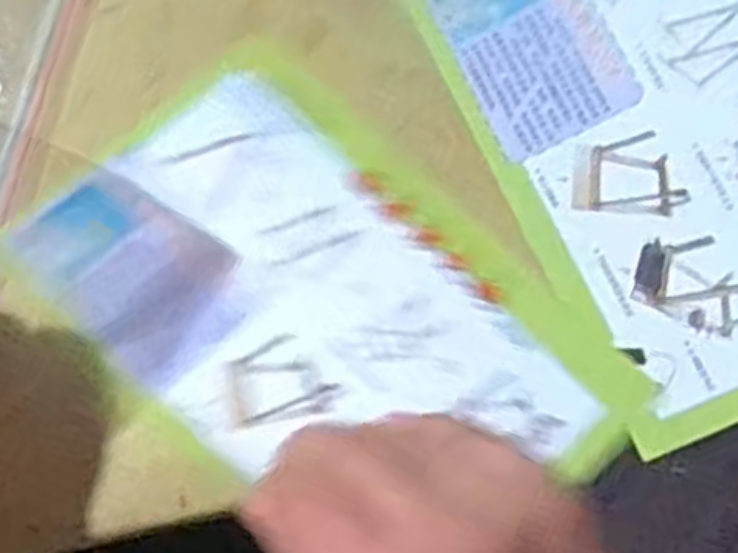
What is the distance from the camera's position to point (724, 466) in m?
1.051

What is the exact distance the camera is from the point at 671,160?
1.242ft

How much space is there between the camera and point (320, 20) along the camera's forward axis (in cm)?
41.0

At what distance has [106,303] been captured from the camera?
0.354 m

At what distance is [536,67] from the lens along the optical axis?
0.399 m

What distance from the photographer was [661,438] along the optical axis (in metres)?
0.351

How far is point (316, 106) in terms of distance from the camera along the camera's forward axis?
0.394 metres

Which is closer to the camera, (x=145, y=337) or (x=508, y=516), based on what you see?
(x=508, y=516)

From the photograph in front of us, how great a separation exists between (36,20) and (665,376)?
11.00 inches

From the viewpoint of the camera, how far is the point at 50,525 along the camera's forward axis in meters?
0.328

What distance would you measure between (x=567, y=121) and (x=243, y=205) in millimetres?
128

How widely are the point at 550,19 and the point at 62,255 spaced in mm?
209

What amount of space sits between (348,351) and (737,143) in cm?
16.0

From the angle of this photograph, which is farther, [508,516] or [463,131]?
[463,131]

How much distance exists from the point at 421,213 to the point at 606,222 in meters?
0.069

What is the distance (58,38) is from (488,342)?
0.686 feet

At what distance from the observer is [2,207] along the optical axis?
0.368 m

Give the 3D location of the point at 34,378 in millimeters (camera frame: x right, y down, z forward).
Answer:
(-118, 36, 344)

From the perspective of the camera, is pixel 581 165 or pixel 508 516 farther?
pixel 581 165

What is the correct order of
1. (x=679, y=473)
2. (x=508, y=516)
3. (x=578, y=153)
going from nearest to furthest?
(x=508, y=516) → (x=578, y=153) → (x=679, y=473)

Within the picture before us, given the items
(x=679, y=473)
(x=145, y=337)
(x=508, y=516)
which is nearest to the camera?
(x=508, y=516)

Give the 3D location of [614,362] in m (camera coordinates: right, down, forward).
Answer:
(0.088, 0.031, 0.362)

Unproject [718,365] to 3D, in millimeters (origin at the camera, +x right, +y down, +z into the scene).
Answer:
(123, 32, 358)
